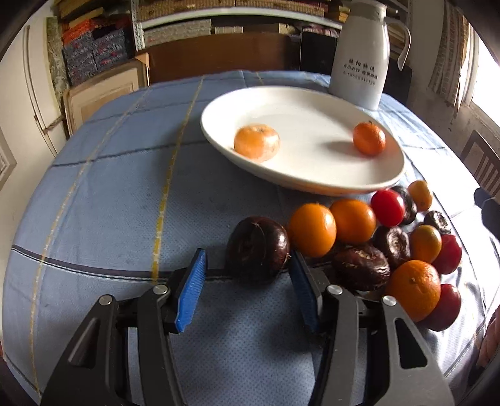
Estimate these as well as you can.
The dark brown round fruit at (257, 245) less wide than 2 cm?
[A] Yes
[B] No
B
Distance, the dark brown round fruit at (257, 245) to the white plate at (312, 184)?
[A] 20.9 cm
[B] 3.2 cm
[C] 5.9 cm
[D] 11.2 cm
C
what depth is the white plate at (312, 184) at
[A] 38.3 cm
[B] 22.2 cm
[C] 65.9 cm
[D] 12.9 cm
D
